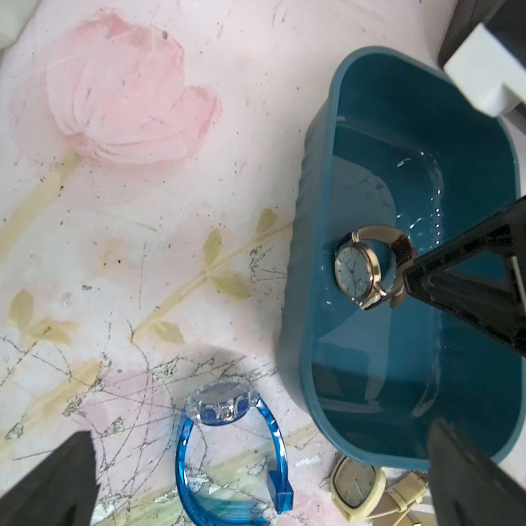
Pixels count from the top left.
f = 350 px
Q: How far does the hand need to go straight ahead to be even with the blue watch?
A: The gripper's remaining advance to be level with the blue watch is 7.3 centimetres.
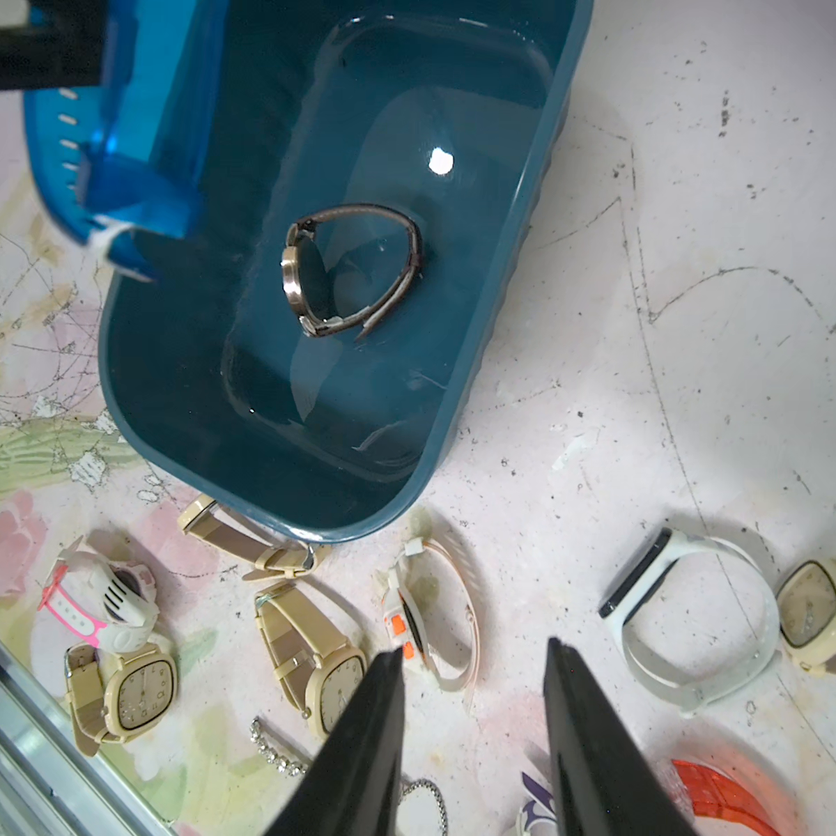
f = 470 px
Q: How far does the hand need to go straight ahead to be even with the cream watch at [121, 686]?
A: The gripper's remaining advance to be level with the cream watch at [121, 686] is 9.4 centimetres.
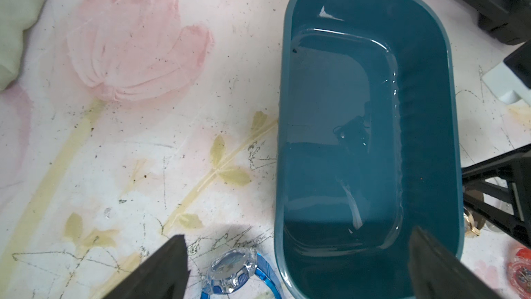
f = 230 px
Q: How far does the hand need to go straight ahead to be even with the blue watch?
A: The gripper's remaining advance to be level with the blue watch is 5.0 centimetres.
